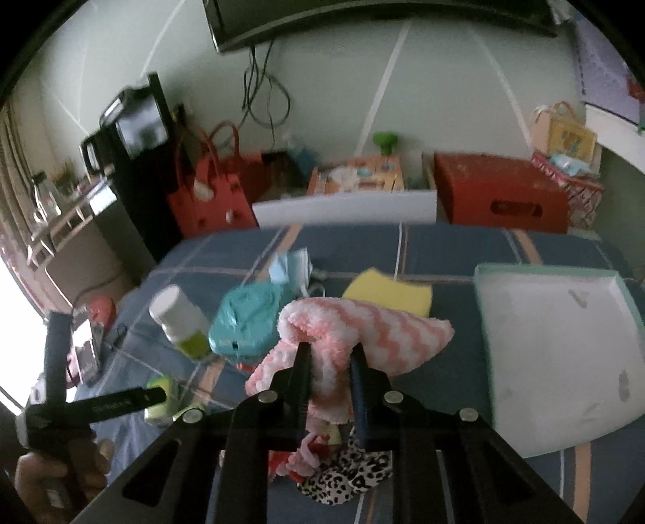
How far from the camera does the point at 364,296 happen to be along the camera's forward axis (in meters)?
0.271

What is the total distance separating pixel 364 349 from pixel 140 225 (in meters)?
0.723

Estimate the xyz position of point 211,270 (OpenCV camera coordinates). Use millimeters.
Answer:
(-216, -26, 430)

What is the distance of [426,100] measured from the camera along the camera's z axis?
50.2 cm

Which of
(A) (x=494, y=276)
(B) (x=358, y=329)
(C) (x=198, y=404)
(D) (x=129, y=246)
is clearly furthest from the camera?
(D) (x=129, y=246)

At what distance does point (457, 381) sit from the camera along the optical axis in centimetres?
20.3

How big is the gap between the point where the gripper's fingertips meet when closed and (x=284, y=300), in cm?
10.4

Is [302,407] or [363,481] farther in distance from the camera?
[363,481]

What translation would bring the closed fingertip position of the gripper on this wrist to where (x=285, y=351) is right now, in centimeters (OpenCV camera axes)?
(-2.2, -0.2, -0.7)

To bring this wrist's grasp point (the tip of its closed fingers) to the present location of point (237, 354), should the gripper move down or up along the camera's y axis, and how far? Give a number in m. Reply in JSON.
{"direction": "down", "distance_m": 0.024}

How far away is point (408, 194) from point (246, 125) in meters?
0.581

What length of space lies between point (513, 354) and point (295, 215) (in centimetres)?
46.6

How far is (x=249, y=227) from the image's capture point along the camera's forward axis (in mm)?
581

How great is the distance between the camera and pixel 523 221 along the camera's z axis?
40.5 cm

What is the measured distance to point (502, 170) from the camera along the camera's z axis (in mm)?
443

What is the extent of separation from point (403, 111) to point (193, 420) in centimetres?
75.6

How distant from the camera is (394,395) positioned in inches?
2.99

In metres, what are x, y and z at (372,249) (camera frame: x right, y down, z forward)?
(0.072, -0.054, 0.378)

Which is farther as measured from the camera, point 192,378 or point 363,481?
point 192,378

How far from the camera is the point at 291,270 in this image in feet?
1.093

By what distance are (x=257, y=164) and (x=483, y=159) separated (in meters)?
0.596

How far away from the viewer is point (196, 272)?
436 millimetres

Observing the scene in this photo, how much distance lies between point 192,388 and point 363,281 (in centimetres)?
25.3

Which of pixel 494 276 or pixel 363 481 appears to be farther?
pixel 494 276

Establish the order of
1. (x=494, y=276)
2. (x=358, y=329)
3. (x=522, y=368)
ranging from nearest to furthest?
(x=358, y=329) < (x=522, y=368) < (x=494, y=276)

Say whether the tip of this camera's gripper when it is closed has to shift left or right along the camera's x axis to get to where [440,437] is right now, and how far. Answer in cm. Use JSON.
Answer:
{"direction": "right", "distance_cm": 3.5}

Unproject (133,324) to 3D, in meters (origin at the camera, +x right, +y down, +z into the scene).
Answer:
(-0.366, 0.076, 0.361)
